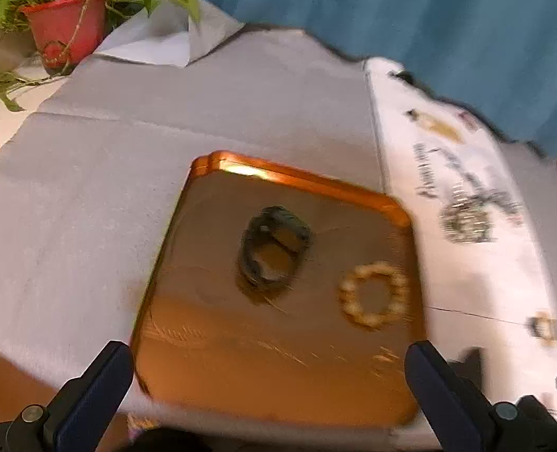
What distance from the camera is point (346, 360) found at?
10.00 inches

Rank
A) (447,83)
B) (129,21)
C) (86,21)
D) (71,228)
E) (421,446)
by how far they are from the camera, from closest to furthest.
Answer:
(421,446) → (71,228) → (86,21) → (129,21) → (447,83)

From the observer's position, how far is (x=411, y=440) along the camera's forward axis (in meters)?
0.222

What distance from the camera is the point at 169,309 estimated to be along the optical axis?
9.73 inches

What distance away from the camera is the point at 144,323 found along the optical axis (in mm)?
235

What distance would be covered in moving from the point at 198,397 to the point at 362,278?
185mm

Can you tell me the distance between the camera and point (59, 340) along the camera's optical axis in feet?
0.678

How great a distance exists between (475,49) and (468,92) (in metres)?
0.105

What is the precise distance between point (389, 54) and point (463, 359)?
2.022 ft

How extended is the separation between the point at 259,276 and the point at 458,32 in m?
0.597

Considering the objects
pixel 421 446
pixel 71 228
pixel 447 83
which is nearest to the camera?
pixel 421 446

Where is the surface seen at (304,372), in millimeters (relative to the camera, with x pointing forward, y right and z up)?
(242, 22, -117)

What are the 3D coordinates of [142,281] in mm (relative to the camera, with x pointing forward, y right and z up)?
(255, -116, -46)

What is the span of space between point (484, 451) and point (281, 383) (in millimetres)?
202

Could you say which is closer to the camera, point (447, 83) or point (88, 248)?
point (88, 248)

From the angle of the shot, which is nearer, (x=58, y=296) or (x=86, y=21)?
(x=58, y=296)

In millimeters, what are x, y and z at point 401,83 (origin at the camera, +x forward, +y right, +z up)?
(625, 269, 316)

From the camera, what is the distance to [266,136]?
40.2 centimetres

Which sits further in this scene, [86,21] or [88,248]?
[86,21]

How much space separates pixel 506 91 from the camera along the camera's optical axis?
0.531 metres

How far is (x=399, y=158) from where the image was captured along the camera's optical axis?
44.4 centimetres

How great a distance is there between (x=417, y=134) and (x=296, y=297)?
38.6cm

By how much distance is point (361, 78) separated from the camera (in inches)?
22.86
